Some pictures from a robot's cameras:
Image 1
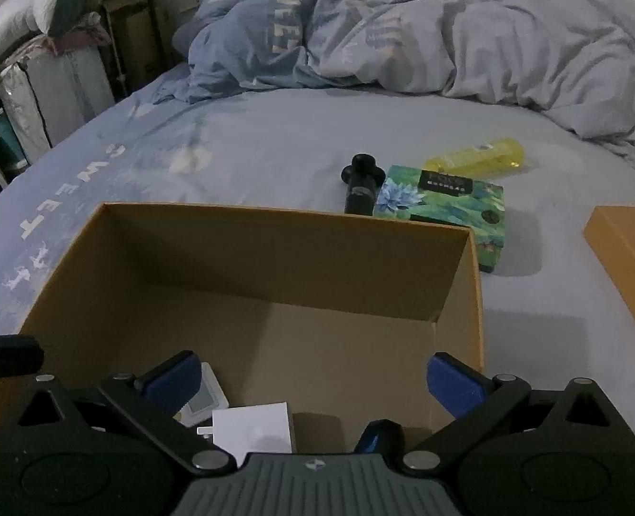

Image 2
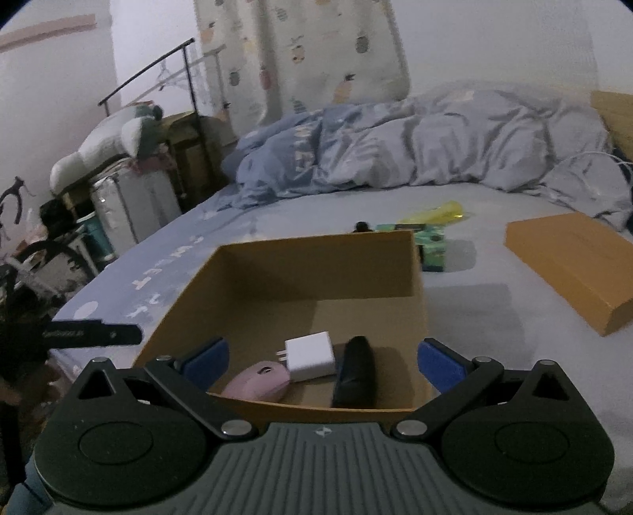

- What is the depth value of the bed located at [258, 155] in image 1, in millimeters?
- 543 mm or so.
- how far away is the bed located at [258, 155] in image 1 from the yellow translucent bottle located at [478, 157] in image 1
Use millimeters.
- They're about 331 mm apart.
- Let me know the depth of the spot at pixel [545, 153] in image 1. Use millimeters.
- Its depth is about 518 mm.
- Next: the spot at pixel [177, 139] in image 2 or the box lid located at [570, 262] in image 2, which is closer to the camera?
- It looks like the box lid located at [570, 262] in image 2 is nearer.
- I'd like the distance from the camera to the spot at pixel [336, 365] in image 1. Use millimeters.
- It's about 285 mm away.
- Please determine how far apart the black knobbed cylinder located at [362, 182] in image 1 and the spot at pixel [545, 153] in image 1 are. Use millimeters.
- Around 375 mm.
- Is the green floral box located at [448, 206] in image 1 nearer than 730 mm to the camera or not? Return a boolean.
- True
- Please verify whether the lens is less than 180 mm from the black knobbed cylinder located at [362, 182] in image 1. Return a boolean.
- False
